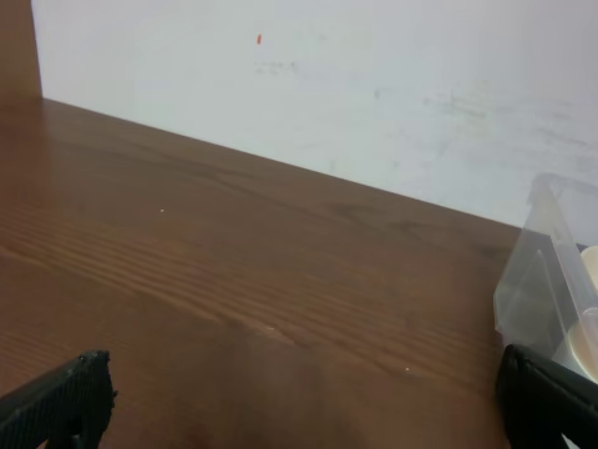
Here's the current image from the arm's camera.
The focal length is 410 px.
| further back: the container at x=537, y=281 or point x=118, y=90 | point x=118, y=90 |
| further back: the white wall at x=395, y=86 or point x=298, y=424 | white wall at x=395, y=86 |
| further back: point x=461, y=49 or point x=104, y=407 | point x=461, y=49 |
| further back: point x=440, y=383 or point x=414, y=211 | point x=414, y=211 |
